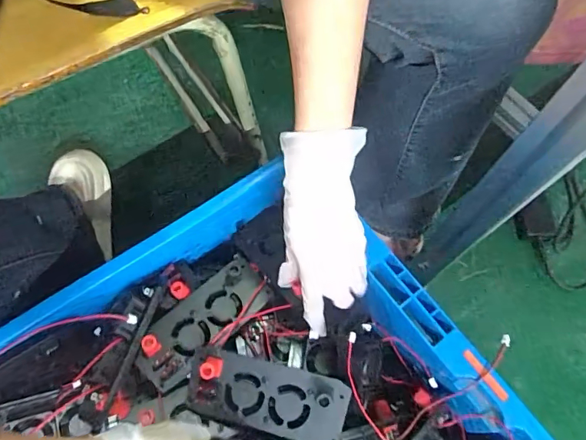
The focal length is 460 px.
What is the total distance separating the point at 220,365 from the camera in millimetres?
416

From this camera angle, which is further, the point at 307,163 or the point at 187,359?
the point at 187,359

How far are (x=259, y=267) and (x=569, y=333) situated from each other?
1.786 feet

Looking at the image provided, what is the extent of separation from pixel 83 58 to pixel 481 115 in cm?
36.0

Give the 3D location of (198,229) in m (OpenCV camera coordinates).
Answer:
(-0.104, 0.011, 0.503)

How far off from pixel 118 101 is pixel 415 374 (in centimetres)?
74.0

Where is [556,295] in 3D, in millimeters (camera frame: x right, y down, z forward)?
(428, 122, 757)

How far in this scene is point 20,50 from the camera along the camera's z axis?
37.6 cm

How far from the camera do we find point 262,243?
0.50 meters

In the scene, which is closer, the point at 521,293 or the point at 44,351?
the point at 44,351

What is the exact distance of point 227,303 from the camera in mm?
461

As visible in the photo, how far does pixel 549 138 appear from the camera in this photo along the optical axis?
0.35 m

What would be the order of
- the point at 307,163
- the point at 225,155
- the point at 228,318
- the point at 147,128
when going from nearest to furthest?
the point at 307,163, the point at 228,318, the point at 225,155, the point at 147,128

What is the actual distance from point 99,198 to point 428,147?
495mm

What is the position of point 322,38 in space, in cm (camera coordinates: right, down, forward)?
(1.9, -12.3, 31.0)

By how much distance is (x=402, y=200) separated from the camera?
1.974 feet

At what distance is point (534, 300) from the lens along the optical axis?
29.67 inches

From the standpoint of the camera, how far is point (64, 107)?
885mm

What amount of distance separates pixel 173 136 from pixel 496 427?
0.69 m

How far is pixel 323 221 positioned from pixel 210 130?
44.2cm

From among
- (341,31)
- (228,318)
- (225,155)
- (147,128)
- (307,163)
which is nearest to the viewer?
(341,31)

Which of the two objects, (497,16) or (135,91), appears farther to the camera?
(135,91)

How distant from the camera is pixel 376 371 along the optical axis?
43.6 cm
